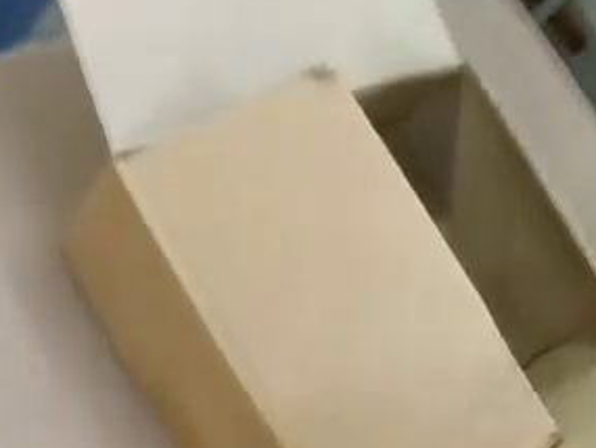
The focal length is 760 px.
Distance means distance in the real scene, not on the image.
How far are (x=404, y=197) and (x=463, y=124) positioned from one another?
0.269 meters

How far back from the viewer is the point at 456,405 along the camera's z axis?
35.7 cm

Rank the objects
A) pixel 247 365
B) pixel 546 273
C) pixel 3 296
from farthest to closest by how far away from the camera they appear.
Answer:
pixel 546 273, pixel 3 296, pixel 247 365

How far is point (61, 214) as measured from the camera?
464mm

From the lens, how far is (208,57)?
0.438 meters

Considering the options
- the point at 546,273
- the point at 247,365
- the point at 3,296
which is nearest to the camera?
the point at 247,365

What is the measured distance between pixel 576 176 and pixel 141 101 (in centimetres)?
59.6

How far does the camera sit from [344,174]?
1.260 feet

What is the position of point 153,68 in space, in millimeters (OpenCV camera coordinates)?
(-81, -87, 411)

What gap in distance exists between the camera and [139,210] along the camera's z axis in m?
0.370

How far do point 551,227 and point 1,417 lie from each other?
44.0cm

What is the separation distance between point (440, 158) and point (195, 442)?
1.160ft

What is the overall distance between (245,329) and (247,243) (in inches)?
1.65

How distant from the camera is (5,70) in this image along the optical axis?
48.9cm

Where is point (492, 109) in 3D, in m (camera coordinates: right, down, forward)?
(0.157, -0.096, 0.606)

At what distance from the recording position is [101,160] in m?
0.499

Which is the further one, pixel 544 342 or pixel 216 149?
pixel 544 342

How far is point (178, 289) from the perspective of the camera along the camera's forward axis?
1.201 ft

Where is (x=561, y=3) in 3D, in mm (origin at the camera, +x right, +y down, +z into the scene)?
(1089, -974, 3037)

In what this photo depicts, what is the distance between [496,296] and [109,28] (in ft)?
1.336

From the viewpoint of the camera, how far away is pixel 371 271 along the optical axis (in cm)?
37.2

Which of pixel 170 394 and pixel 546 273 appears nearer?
pixel 170 394
